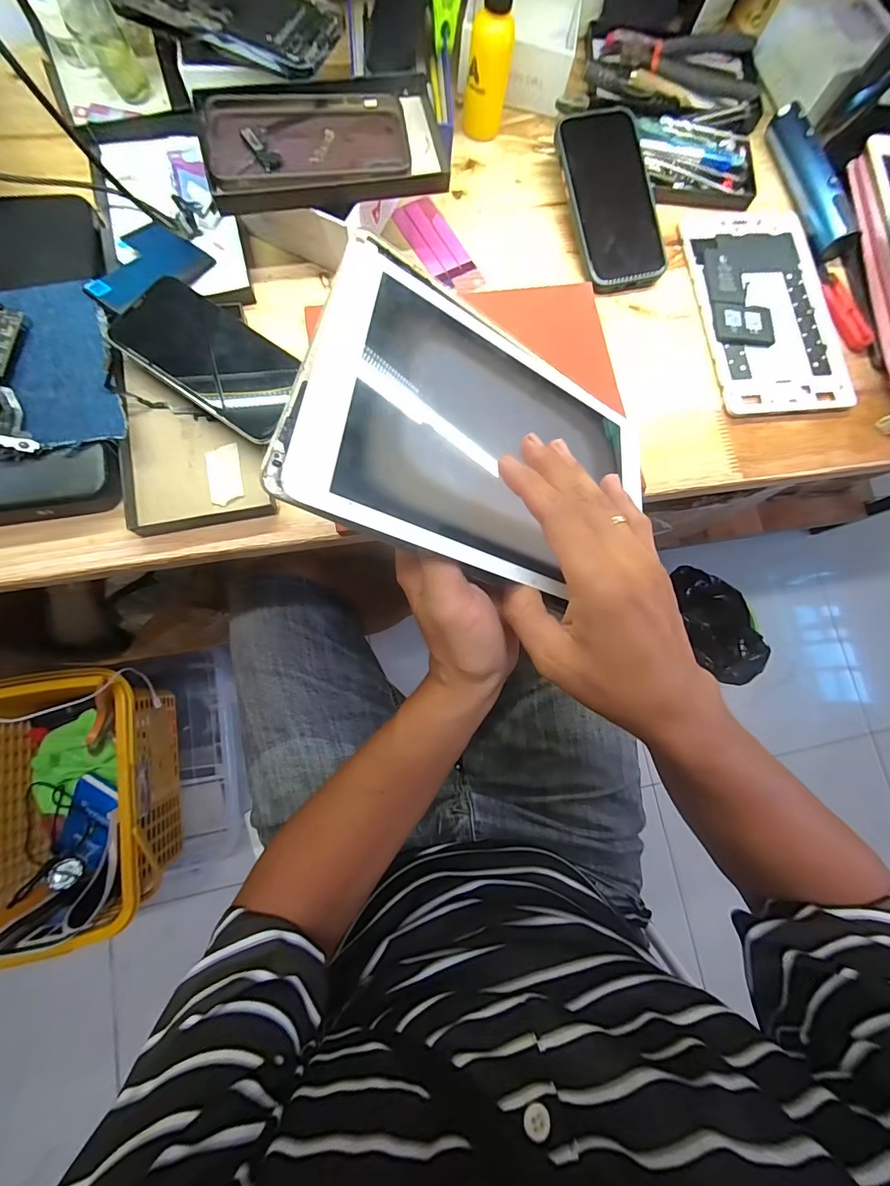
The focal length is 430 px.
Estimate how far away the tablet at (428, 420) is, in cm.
25.2
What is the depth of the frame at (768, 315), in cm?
39.6
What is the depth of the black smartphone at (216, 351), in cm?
30.9
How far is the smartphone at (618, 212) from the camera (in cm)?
38.1
